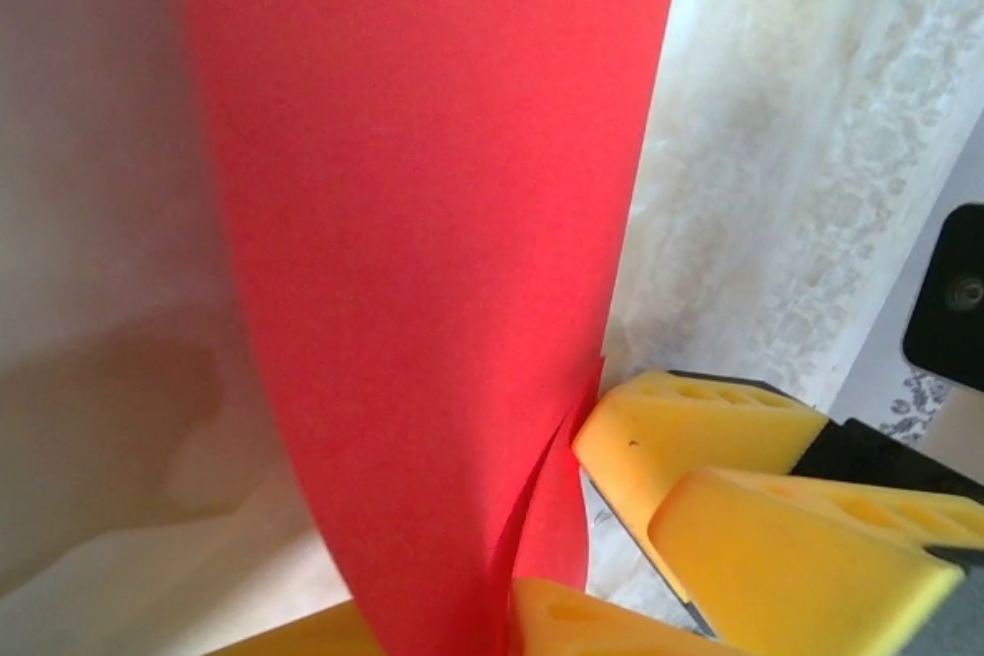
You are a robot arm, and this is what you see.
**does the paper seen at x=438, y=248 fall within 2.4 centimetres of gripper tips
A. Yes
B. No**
B

